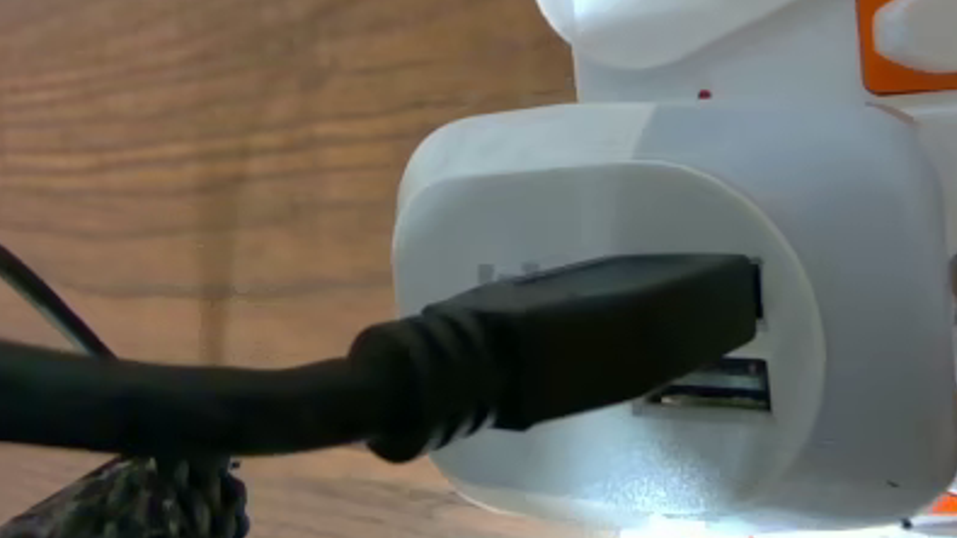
[request] For the next grasp on the white adapter at (810, 435), shift left or shift right?
(a) right
(b) left
[reply] a
[request] Looking through the gripper camera, what's the vertical distance between the gripper's aim line and the white adapter at (810, 435)?
[reply] 18 mm up
